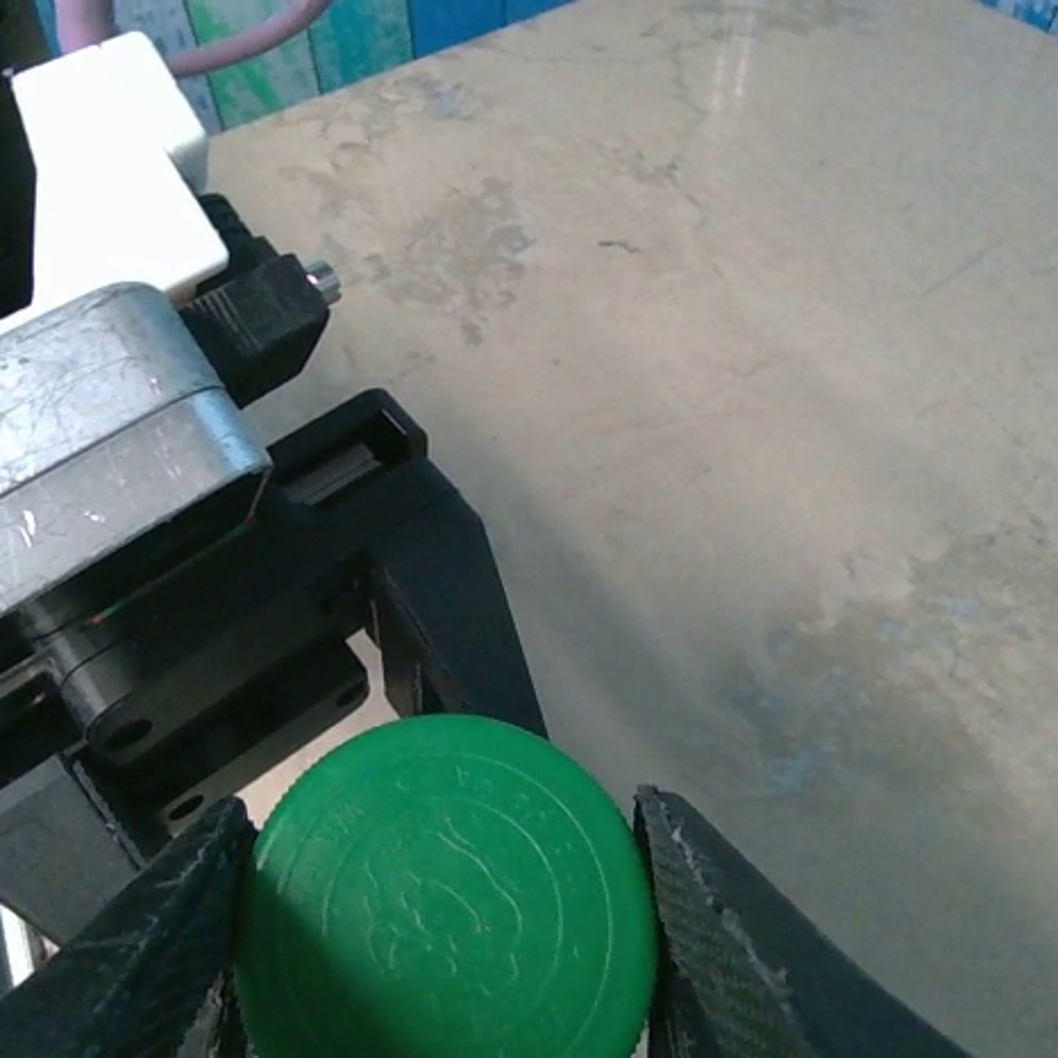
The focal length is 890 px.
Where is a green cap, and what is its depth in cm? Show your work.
Position in the image: (446, 925)
Endpoints: (244, 902), (650, 902)
Span in the image = 650 − 244 = 406 px
Real span ≈ 3.7 cm
Depth = focal length × real span ÷ span in the image = 890 × 3.7 ÷ 406 = 8.1 cm
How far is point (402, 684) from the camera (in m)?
0.17
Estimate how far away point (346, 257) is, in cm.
50.8
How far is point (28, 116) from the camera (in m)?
0.10
